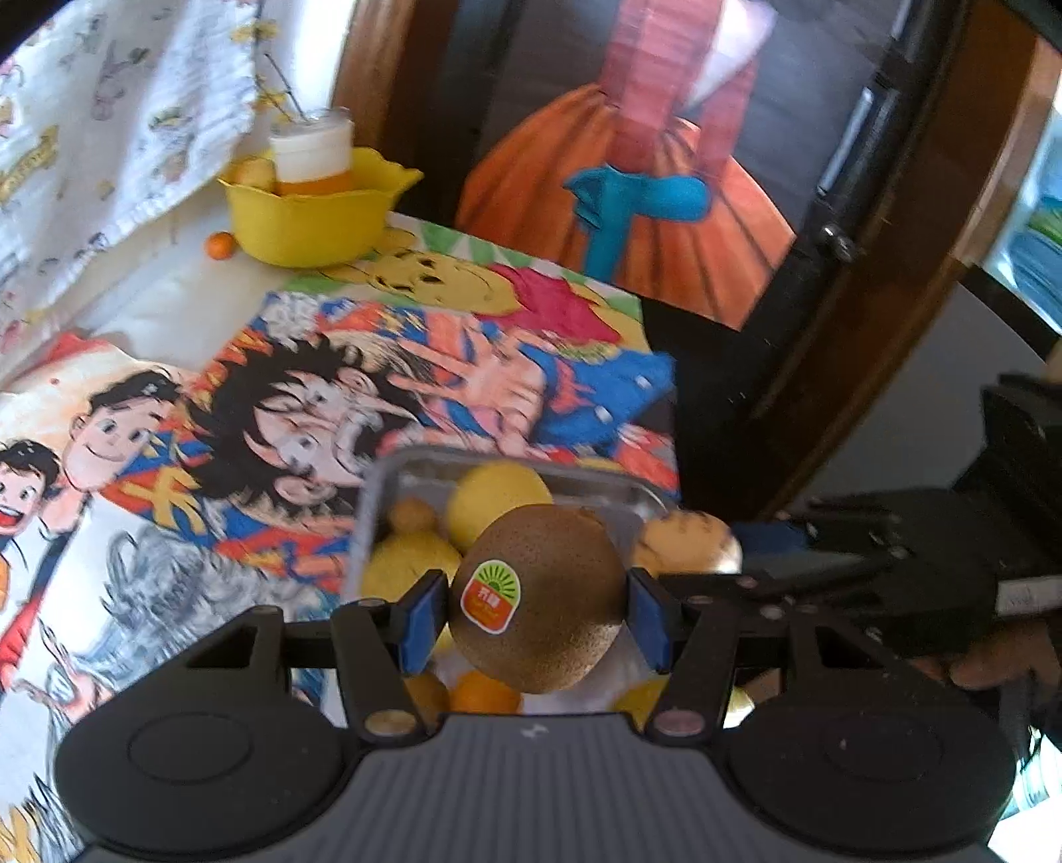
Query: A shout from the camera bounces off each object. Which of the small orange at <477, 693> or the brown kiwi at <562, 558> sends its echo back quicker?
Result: the brown kiwi
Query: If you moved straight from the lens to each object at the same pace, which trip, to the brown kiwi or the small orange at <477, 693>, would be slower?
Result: the small orange
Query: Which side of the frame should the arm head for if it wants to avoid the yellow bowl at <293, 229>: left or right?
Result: right
